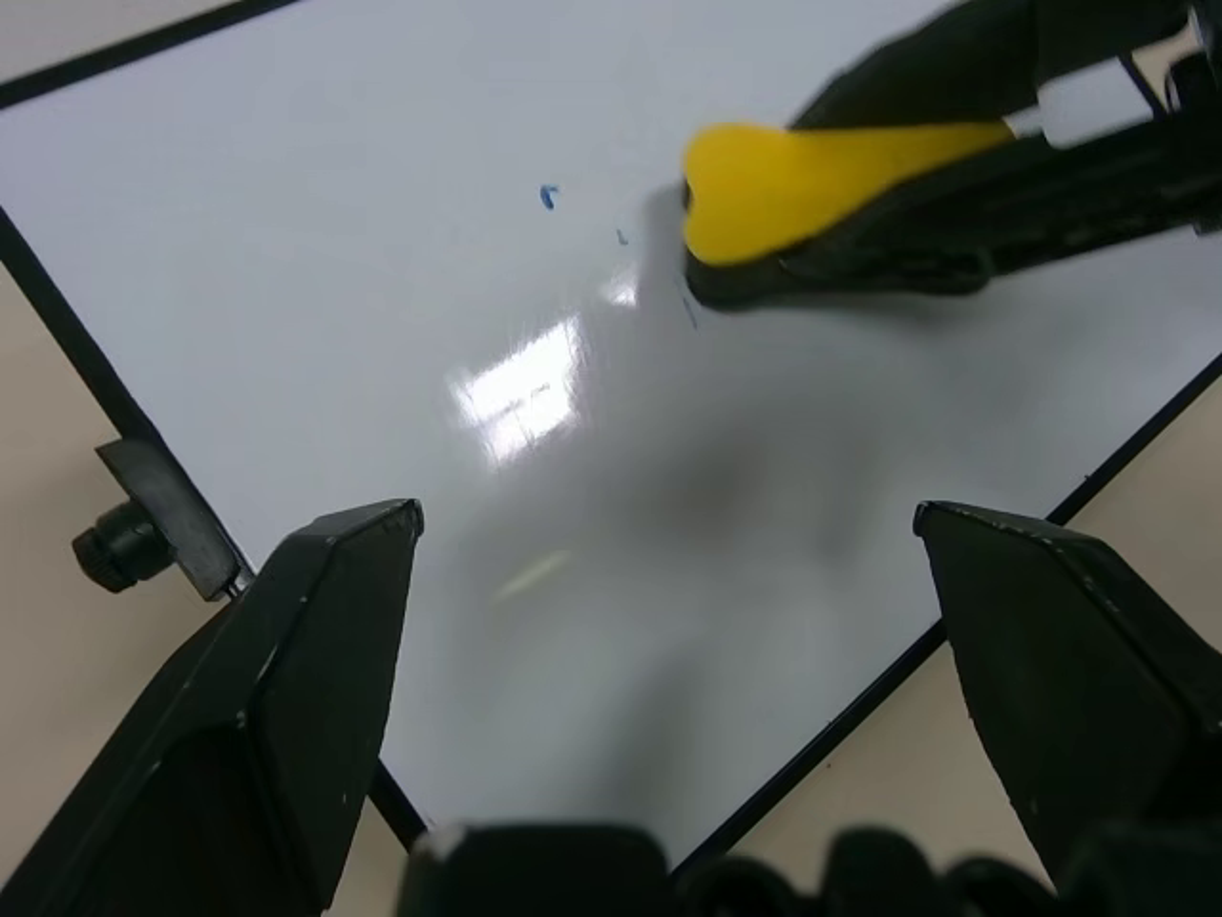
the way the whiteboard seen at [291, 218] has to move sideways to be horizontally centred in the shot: right.
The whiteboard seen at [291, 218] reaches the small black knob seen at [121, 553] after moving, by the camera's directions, 18 millimetres to the left, 63 millimetres down and 24 millimetres back.
